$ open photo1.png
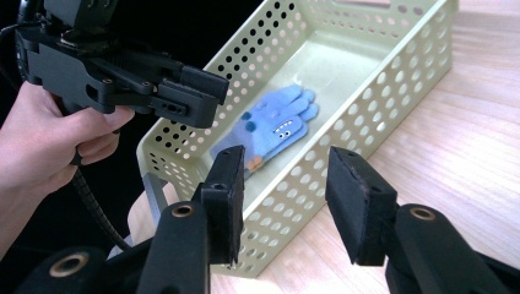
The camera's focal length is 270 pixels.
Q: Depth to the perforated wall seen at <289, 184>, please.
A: 0.193 m.
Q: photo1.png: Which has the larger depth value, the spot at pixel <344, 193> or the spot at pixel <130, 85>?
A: The spot at pixel <130, 85>.
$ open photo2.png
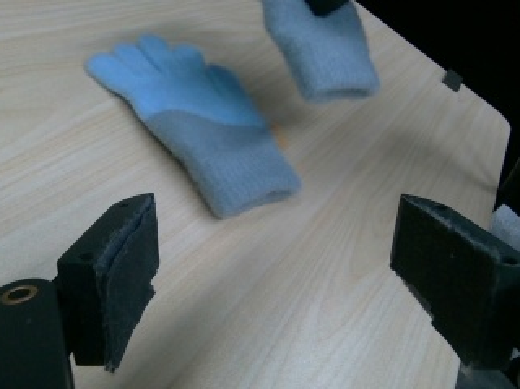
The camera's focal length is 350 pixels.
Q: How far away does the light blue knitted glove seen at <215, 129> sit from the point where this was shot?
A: 0.187 m.
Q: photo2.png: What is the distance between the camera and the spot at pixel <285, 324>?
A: 0.154 m.
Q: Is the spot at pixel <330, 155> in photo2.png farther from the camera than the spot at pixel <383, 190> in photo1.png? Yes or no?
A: Yes.
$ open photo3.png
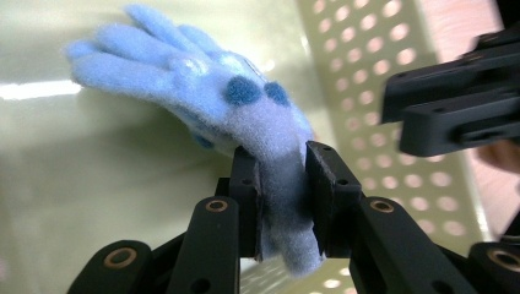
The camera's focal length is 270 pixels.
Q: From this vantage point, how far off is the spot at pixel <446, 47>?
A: 0.355 m.
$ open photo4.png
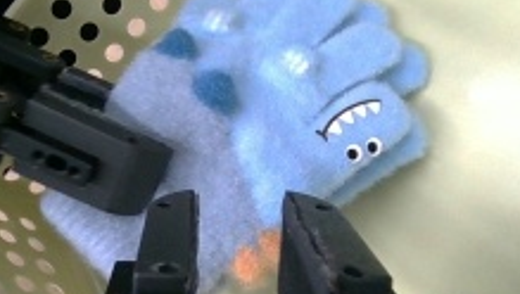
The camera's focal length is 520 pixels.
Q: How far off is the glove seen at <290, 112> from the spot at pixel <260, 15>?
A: 0.040 m.
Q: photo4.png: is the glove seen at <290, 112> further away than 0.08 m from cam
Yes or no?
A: Yes.
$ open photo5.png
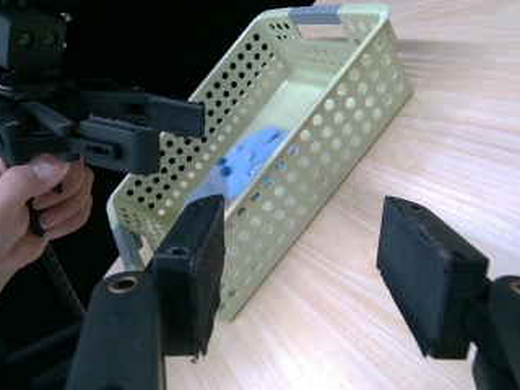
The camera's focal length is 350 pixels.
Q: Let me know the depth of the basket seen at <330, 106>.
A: 0.274 m.
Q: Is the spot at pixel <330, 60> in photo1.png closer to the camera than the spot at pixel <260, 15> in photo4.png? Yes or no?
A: No.
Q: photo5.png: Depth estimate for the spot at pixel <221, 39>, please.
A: 0.735 m.
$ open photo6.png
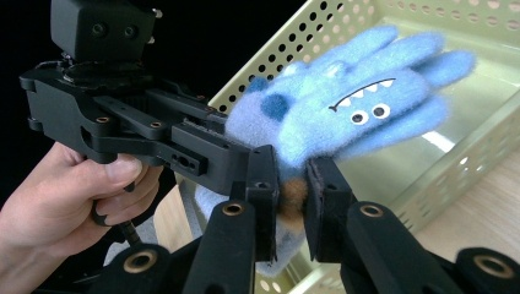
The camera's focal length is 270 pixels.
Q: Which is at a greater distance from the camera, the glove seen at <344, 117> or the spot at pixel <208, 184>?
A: The spot at pixel <208, 184>.
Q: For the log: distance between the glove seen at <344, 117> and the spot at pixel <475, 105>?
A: 0.183 m.
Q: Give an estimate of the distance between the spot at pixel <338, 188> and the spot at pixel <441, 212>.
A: 0.155 m.
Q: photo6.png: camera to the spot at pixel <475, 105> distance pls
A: 0.208 m.
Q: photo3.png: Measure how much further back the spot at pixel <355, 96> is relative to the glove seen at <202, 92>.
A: 0.106 m.
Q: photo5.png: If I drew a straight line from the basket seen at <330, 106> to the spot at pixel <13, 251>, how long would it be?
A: 0.250 m.
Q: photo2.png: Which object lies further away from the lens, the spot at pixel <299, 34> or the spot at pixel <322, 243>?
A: The spot at pixel <322, 243>.
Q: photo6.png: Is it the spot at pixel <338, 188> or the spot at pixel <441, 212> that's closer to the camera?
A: The spot at pixel <338, 188>.
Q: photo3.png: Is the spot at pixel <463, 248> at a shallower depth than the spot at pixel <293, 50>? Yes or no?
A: Yes.
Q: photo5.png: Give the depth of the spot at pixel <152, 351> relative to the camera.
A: 0.052 m.
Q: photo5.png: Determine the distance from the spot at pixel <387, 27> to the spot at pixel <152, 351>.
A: 0.285 m.
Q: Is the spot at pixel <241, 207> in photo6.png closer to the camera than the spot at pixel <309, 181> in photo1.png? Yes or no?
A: Yes.
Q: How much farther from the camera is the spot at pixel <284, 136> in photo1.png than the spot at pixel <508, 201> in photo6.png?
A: 0.115 m.
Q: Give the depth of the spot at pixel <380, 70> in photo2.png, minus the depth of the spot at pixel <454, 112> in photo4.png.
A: 0.171 m.
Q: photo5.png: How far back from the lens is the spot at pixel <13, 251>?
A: 0.244 m.
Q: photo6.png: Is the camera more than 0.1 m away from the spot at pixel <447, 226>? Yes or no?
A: Yes.
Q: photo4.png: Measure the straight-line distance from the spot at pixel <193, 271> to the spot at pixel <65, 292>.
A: 0.155 m.
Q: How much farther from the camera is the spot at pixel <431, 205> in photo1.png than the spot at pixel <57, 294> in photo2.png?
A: 0.130 m.
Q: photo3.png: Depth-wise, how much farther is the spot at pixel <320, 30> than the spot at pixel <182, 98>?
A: 0.116 m.
